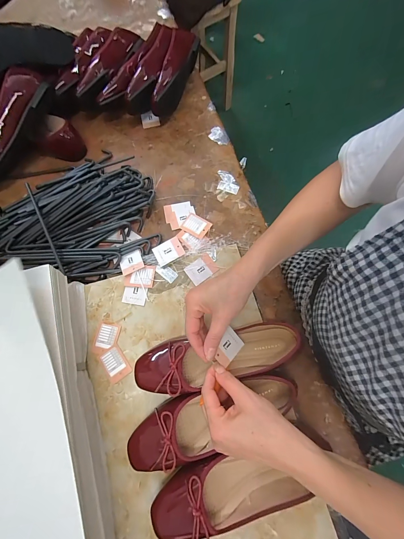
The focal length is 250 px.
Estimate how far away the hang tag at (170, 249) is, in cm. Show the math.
Edges: (155, 258), (181, 245)
Actual size ≈ 5.1 cm
Size in the image = sqrt((181 - 155)^2 + (258 - 245)^2) = 29 px
Depth = focal length * actual size / size in the image = 250 * 5.1 / 29 = 44.0 cm
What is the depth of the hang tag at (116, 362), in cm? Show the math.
Edges: (107, 350), (123, 378)
Actual size ≈ 5.0 cm
Size in the image = sqrt((123 - 107)^2 + (378 - 350)^2) = 32 px
Depth = focal length * actual size / size in the image = 250 * 5.0 / 32 = 39.1 cm
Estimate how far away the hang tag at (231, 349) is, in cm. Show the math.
Edges: (237, 334), (217, 361)
Actual size ≈ 4.7 cm
Size in the image = sqrt((237 - 217)^2 + (361 - 334)^2) = 34 px
Depth = focal length * actual size / size in the image = 250 * 4.7 / 34 = 34.6 cm
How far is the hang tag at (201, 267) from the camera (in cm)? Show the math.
Edges: (189, 278), (213, 261)
Actual size ≈ 5.2 cm
Size in the image = sqrt((213 - 189)^2 + (278 - 261)^2) = 29 px
Depth = focal length * actual size / size in the image = 250 * 5.2 / 29 = 44.8 cm
